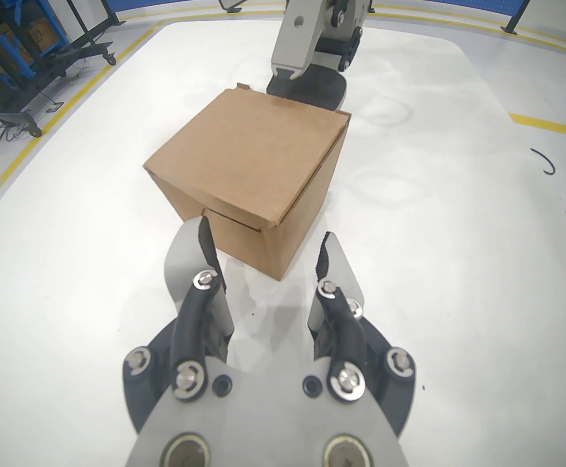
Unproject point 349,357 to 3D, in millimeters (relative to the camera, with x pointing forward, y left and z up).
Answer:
(64, -25, -37)

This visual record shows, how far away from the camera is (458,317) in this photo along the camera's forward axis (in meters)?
0.14

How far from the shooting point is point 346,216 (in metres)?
0.18

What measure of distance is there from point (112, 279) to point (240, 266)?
101 mm

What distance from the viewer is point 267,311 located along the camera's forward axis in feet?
0.48

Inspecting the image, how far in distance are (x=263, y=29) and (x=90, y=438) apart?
0.59 m

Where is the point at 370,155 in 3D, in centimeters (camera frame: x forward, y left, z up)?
(21.6, -10.4, 8.5)

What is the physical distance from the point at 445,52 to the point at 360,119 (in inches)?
11.72

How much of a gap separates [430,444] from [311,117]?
200 millimetres

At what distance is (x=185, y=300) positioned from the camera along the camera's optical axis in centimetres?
7.8

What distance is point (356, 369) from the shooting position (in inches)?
2.37

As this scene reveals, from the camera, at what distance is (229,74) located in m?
0.30

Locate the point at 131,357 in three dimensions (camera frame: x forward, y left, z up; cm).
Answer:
(6.8, 4.7, -4.0)

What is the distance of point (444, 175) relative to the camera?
0.20m

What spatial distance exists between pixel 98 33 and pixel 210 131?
3699 millimetres

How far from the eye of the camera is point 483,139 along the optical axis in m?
0.23

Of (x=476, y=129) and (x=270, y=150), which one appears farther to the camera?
(x=476, y=129)

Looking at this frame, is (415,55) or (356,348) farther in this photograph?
(415,55)

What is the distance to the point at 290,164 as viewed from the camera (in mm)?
103

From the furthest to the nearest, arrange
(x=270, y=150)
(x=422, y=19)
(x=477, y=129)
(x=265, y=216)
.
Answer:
(x=422, y=19)
(x=477, y=129)
(x=270, y=150)
(x=265, y=216)

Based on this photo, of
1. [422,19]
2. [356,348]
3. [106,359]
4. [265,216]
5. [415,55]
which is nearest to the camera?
[356,348]

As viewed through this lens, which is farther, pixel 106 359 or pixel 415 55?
pixel 415 55

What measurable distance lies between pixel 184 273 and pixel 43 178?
26.6 centimetres
